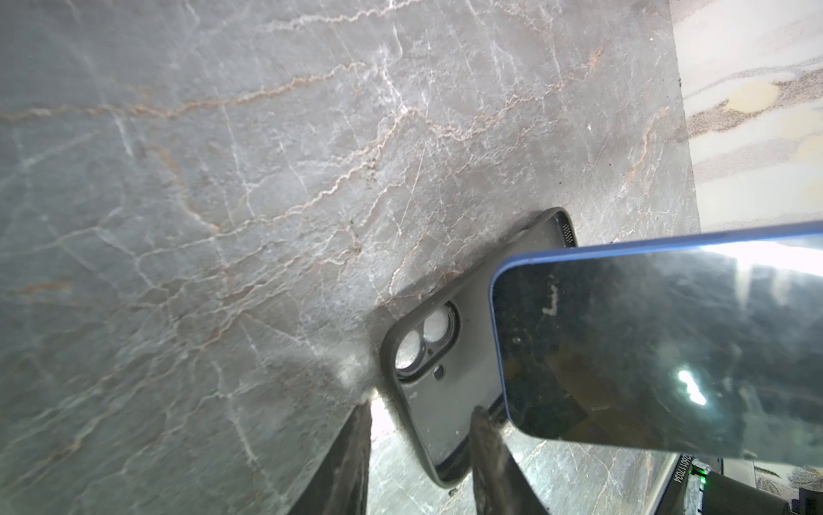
[request] Check the wrist cam and decide if the hand goes up or down to aim at the phone at <661, 340>.
[reply] Up
[request] If the gripper were to line up with the phone at <661, 340>, would it shift left or right?
[reply] Right
[request] Tell me how far into the scene the phone at <661, 340> sits, measured from the camera.
[reply] About 8.5 centimetres
